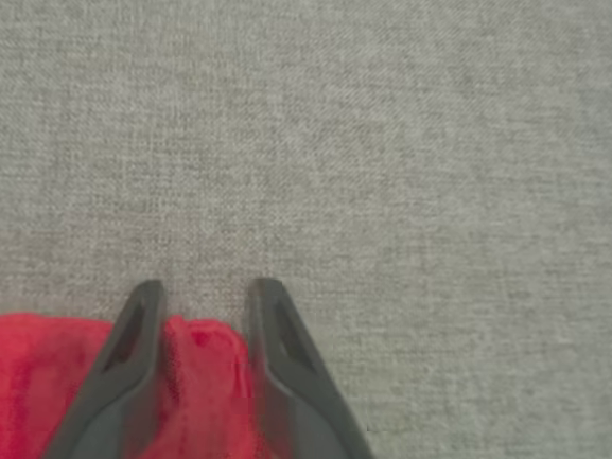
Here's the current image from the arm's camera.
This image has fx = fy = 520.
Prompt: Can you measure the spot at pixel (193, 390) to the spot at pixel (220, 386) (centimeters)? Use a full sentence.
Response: Measured in 3D, the distance from the spot at pixel (193, 390) to the spot at pixel (220, 386) is 0.5 cm.

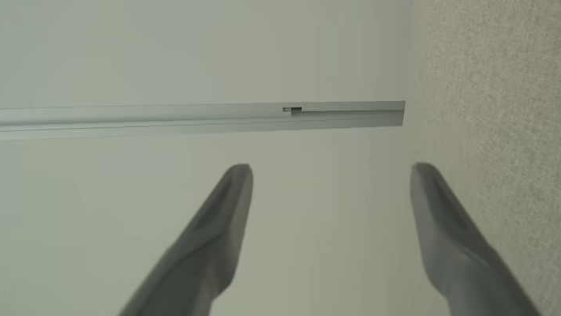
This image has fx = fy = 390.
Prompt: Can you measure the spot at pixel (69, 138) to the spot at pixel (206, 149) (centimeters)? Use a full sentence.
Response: Measured in 3D, the distance from the spot at pixel (69, 138) to the spot at pixel (206, 149) is 24.4 cm.

